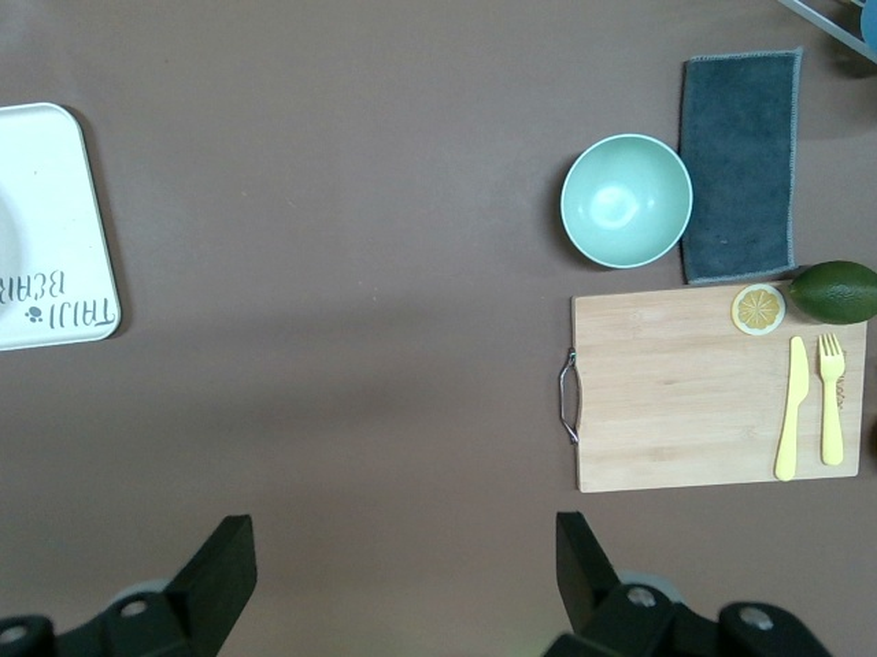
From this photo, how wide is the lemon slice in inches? 2.3
